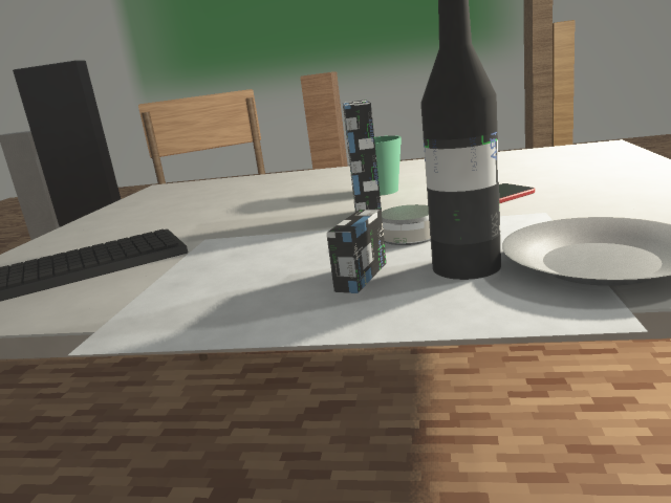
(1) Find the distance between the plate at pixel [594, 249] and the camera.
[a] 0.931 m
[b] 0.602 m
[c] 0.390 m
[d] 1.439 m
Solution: [b]
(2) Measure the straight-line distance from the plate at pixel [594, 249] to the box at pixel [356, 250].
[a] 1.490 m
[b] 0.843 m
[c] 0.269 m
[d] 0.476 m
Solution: [c]
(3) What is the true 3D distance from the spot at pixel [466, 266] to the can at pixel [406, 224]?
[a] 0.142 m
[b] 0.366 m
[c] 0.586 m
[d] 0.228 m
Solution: [a]
